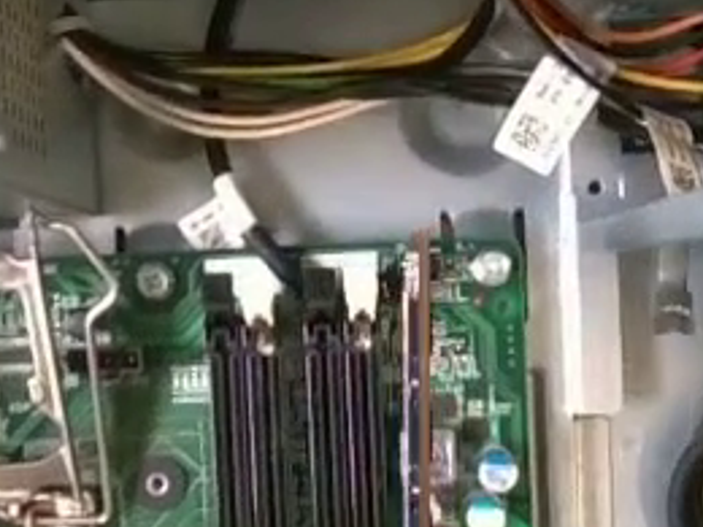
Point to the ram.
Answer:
(420, 452)

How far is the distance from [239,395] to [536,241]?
7.4 cm

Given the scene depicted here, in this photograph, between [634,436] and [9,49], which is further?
[634,436]

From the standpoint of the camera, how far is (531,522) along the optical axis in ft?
0.75

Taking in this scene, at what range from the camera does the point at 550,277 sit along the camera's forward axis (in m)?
0.24

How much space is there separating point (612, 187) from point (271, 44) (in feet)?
0.27

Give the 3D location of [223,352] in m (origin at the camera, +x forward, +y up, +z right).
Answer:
(0.221, -0.019, -0.027)

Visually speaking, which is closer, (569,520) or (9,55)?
(9,55)

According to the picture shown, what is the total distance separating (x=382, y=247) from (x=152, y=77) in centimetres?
6.0

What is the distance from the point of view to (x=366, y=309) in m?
0.21

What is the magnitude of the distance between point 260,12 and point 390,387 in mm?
88

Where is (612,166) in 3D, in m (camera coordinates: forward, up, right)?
(0.235, 0.021, 0.057)

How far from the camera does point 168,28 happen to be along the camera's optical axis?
0.24 m

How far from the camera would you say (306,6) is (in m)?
0.24

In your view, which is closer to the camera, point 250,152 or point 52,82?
point 52,82

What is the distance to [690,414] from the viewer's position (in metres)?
0.24

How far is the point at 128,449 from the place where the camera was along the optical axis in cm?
22.8

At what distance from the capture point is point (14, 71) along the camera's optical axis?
18.2cm
